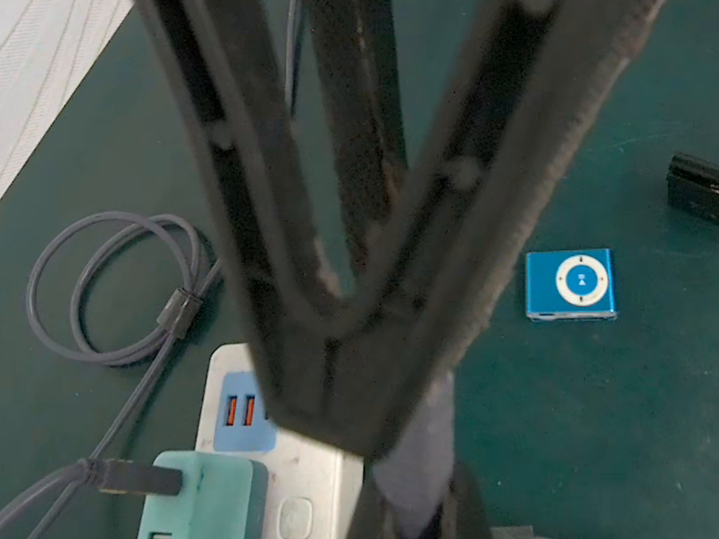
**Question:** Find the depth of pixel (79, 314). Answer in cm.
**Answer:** 41.4 cm

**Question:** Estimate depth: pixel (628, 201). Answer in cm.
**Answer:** 28.6 cm

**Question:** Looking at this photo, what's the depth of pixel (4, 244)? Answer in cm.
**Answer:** 47.3 cm

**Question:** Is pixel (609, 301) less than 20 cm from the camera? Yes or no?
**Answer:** no

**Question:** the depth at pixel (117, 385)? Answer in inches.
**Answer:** 14.9 in

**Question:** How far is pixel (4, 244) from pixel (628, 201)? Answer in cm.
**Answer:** 44.3 cm

